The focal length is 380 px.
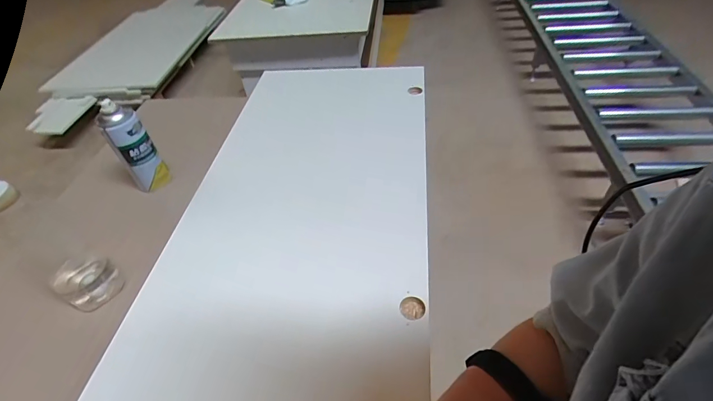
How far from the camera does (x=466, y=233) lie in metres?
2.05

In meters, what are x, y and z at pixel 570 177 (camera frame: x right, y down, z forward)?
(1.072, -0.117, 1.908)

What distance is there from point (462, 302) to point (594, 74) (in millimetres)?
1388

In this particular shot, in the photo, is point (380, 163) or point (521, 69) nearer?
point (380, 163)

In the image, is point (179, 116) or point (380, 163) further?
point (380, 163)

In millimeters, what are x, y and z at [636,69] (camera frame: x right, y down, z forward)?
(1478, -689, 2008)

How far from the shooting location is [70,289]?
0.57 metres

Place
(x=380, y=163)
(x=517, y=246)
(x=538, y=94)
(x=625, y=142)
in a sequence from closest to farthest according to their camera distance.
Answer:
(x=380, y=163), (x=625, y=142), (x=517, y=246), (x=538, y=94)

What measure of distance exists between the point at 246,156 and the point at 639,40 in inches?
91.84

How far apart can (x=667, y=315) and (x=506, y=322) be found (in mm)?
2062

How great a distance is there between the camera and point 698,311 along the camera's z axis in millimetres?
204

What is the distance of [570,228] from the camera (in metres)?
1.97

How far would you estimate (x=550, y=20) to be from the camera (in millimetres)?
2094

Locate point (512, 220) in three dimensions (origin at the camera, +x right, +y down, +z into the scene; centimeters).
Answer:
(80.6, 10.6, 196.7)

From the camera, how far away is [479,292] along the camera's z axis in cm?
206.1

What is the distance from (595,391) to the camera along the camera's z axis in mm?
224

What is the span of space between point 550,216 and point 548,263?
0.26 metres

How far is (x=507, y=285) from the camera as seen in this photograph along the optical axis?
2056 millimetres

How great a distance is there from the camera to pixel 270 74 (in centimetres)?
96.4

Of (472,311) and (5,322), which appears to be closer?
(5,322)

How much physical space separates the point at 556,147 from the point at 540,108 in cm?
40.0

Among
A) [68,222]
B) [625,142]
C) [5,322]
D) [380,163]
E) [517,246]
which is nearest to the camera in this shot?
[5,322]

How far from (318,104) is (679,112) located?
5.566 feet
